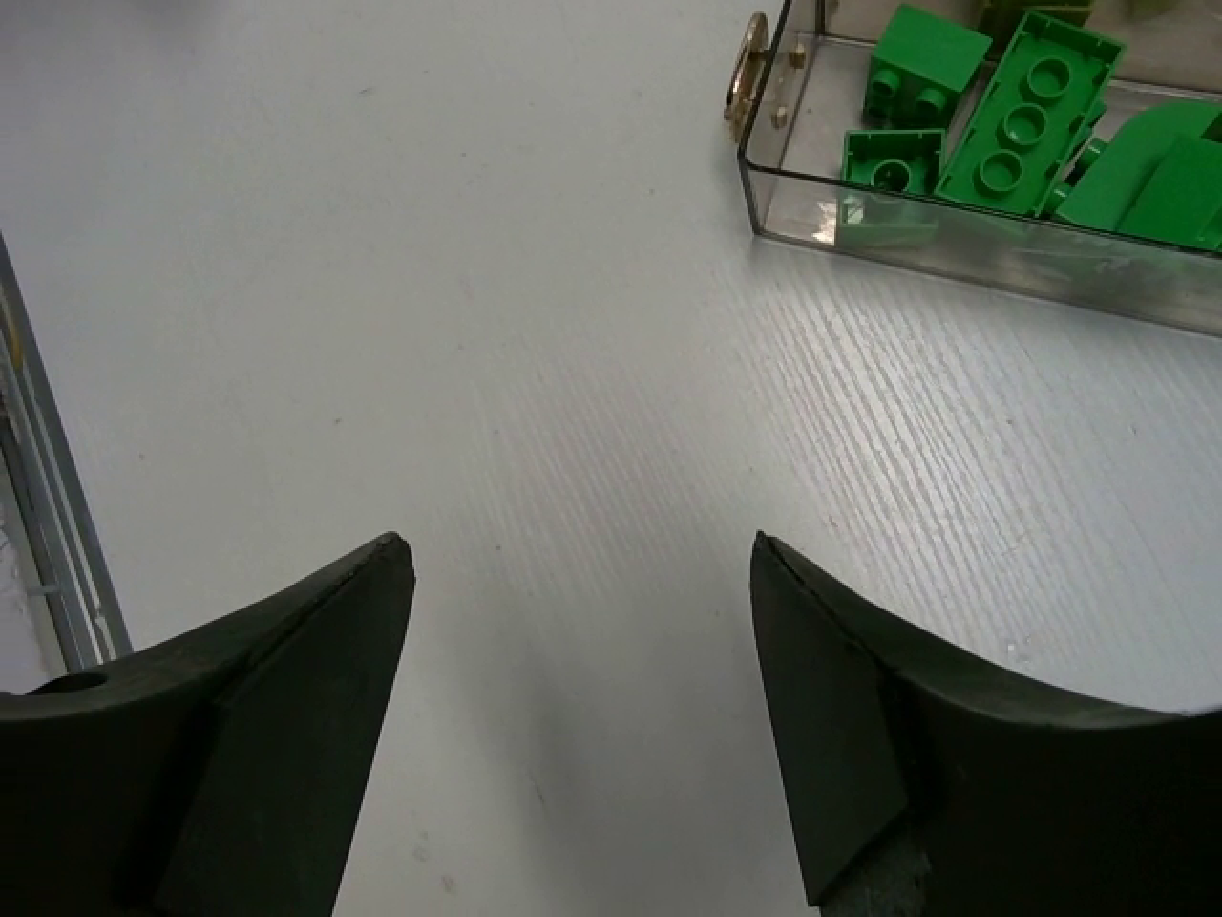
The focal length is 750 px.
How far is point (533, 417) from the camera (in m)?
0.295
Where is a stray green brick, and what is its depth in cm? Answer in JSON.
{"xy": [1028, 125], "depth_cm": 23.3}
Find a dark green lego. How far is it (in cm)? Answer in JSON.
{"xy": [927, 58], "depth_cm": 23.5}
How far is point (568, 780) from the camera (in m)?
0.281
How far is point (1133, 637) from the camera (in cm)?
24.0
